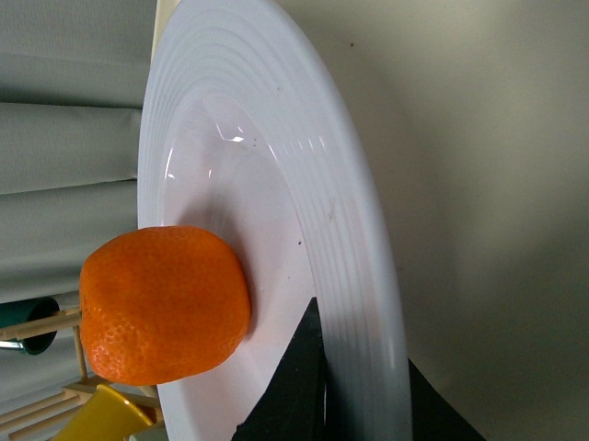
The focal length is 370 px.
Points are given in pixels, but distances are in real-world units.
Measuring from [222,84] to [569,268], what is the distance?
11.1 centimetres

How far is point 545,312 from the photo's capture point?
71mm

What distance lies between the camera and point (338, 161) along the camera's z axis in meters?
0.06

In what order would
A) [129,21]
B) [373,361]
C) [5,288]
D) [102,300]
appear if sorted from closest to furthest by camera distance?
1. [373,361]
2. [102,300]
3. [129,21]
4. [5,288]

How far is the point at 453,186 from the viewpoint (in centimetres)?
8.4

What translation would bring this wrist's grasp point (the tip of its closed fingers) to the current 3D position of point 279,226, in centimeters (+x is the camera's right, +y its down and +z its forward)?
(-1.4, -2.2, 3.7)

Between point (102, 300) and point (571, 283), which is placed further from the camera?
point (102, 300)

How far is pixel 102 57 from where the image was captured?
0.25 m

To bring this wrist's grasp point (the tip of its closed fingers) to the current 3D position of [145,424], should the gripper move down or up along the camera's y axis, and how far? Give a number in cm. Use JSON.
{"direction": "down", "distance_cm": 15.5}

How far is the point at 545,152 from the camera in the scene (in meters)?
0.07

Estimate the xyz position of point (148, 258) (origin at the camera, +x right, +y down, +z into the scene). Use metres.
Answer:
(-0.059, 0.014, 0.147)

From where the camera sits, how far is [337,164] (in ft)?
0.21

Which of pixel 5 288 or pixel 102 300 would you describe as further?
pixel 5 288

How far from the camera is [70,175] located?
31.0cm

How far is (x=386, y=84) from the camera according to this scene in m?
0.10

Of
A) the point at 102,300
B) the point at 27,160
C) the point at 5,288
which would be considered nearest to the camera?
the point at 102,300

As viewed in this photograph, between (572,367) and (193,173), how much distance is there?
17.1 cm

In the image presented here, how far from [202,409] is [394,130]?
17.2cm

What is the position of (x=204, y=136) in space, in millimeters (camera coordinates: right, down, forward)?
(-42, -42, 171)

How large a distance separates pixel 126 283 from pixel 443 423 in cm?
11.8

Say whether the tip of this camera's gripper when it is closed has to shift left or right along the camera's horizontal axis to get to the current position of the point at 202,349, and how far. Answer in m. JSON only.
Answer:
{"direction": "left", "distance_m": 0.044}

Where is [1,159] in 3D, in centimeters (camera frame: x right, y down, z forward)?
(-21.6, -4.8, 26.7)

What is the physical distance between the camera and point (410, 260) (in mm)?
96

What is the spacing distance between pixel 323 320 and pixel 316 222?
0.070ft

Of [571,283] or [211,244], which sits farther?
[211,244]

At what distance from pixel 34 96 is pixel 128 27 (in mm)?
95

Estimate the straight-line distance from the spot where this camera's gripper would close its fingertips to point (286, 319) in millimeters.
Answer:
45
